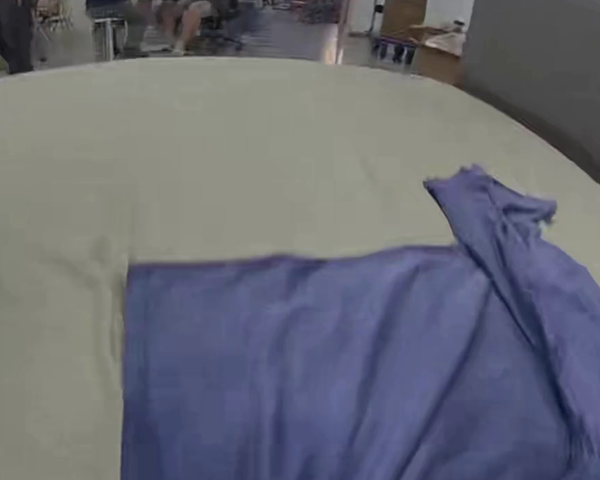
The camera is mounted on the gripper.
Say the depth of the surface at (186, 91). Answer in inches.
Answer:
31.8 inches.
At what distance from the camera does the surface at (155, 21) appear (inches)?
Answer:
140.0 inches.
please estimate depth for the surface at (223, 362)
Answer in inches.
Answer:
10.6 inches.
How far is the surface at (313, 155) from where the picture was taken (inches)?
Answer:
23.2 inches.
What's the straight distance from the surface at (186, 91) over to the surface at (570, 308) (inches)?
Answer:
31.4 inches.
how far is the surface at (155, 21) from the surface at (347, 341) in real life
Answer in inches.
Answer:
169.3 inches.
Tell me the distance from the viewpoint to the surface at (347, 341). Answer in inches.
Answer:
11.9 inches.
What's the distance to the surface at (274, 180) from the camera position (inches)?
Answer:
19.8 inches.
